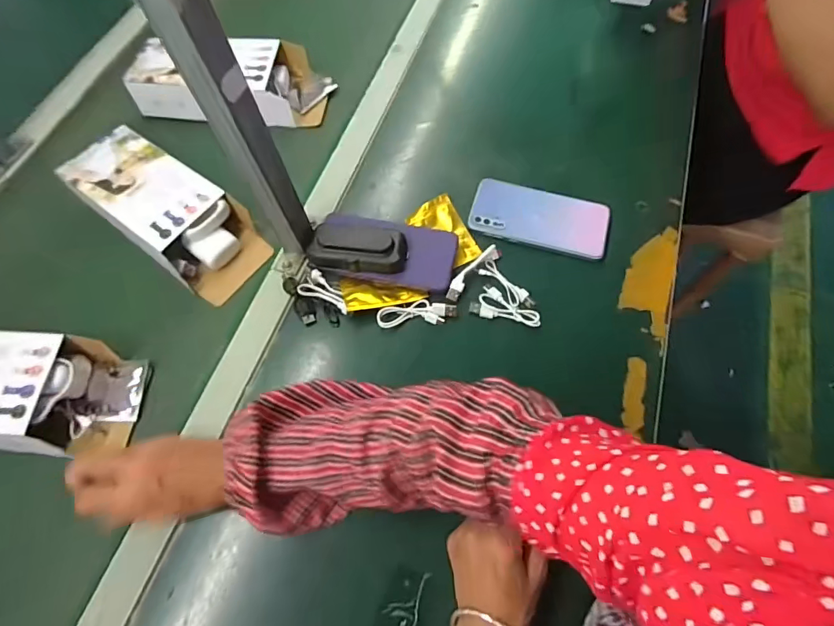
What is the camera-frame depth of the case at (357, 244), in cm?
49.5
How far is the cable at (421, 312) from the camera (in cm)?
48.1
